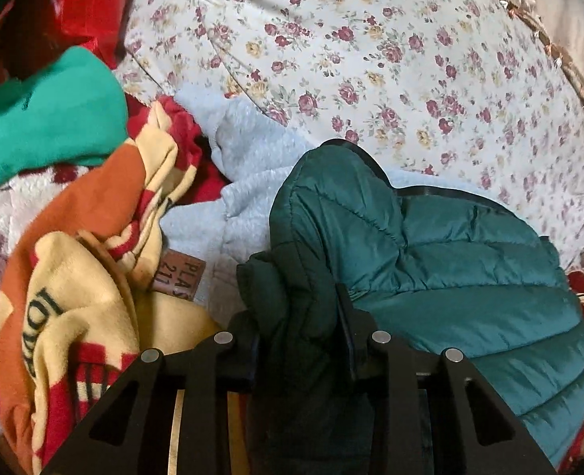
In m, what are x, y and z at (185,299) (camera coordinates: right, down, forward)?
(-0.078, 0.045, 0.164)

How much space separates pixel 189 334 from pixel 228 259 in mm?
61

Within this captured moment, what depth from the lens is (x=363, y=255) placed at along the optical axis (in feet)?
0.416

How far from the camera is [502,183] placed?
30.5 cm

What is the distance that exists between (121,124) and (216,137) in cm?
9.6

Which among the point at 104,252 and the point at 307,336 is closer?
the point at 307,336

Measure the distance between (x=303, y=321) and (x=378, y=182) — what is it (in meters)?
0.099

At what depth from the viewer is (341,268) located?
4.92 inches

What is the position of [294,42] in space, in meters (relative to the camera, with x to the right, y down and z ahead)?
(0.001, -0.270, 0.262)

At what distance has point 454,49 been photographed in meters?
0.236

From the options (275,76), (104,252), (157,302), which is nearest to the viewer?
(104,252)

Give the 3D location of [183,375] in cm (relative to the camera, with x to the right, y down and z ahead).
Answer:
(-3.5, 4.4, 6.4)

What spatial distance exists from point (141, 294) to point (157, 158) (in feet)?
0.359

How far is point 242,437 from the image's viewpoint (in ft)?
0.344

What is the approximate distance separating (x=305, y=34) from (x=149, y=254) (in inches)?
13.47

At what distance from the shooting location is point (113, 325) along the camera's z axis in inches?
4.06

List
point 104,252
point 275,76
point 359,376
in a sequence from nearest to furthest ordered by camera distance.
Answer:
point 359,376
point 104,252
point 275,76

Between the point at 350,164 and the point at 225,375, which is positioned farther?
the point at 350,164

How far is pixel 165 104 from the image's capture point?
0.195 metres

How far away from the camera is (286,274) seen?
0.103 meters

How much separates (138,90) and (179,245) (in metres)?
0.232

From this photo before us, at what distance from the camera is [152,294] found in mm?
157

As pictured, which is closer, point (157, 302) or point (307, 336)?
point (307, 336)
